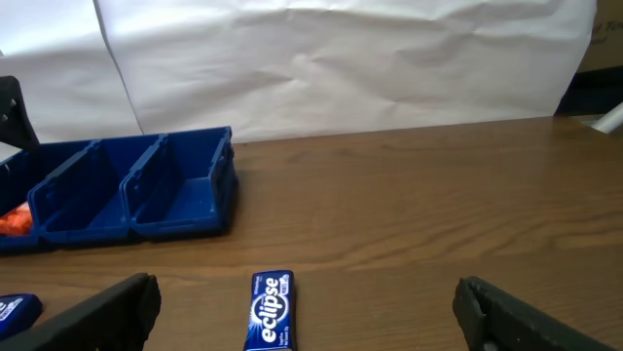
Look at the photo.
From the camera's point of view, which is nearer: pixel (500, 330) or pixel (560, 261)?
pixel (500, 330)
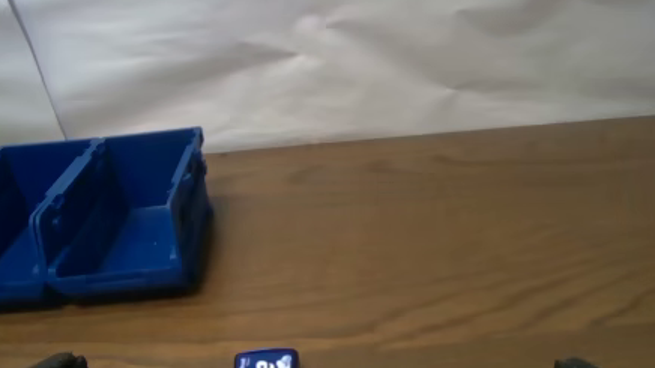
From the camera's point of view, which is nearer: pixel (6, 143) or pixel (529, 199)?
pixel (529, 199)
